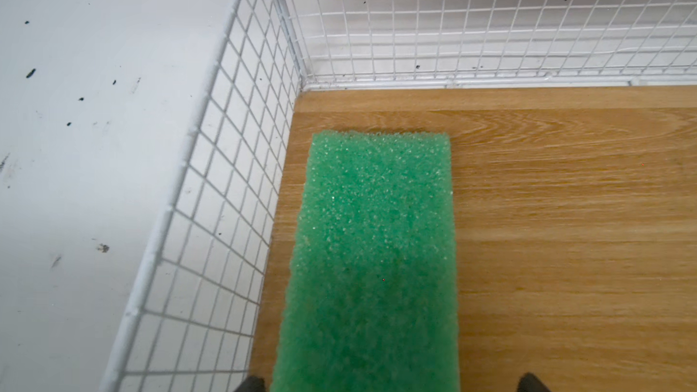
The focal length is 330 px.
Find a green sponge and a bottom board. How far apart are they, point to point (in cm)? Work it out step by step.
Green sponge: pixel (367, 365), depth ~ 11.6 cm
Bottom board: pixel (654, 210), depth ~ 15.9 cm
Difference in the image plane ~ 14.7 cm
Depth difference = 15.9 - 11.6 = 4.3 cm
Distance = sqrt(difference in the image plane**2 + depth difference**2) = sqrt(14.7**2 + 4.3**2) = 15.3 cm
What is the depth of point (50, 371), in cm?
15.2
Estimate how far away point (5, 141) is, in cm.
20.9
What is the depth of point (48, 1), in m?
0.269
